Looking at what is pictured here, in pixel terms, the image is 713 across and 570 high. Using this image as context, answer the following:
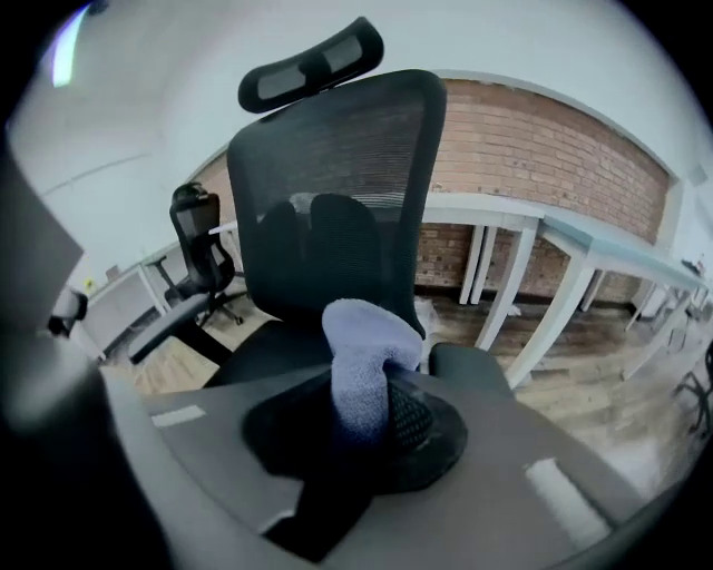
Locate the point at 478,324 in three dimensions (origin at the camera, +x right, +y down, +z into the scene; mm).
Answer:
(753, 246, 941)

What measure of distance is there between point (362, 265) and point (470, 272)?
97.4 centimetres

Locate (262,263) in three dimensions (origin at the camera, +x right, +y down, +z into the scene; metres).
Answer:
(-0.246, -0.057, 0.382)

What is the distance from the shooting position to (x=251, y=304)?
140.5 cm

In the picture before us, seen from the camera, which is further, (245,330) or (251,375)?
(245,330)

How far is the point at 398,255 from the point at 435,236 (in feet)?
2.886

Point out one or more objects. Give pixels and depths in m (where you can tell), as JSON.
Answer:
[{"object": "brick wall", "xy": [557, 167]}, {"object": "blue cloth", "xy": [362, 357], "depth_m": 0.086}]

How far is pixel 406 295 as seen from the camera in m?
0.291

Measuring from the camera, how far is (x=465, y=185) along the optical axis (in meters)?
0.778

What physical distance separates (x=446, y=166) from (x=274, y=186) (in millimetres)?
919

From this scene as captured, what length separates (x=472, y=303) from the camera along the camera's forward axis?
1079 millimetres

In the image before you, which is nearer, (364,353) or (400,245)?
(364,353)

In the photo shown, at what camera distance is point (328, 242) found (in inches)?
12.08

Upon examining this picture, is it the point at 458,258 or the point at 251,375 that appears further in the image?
the point at 458,258

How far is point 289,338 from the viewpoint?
0.436 m

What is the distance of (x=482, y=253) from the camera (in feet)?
2.920

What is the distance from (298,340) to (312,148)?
0.447 m

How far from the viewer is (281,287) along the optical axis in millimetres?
395
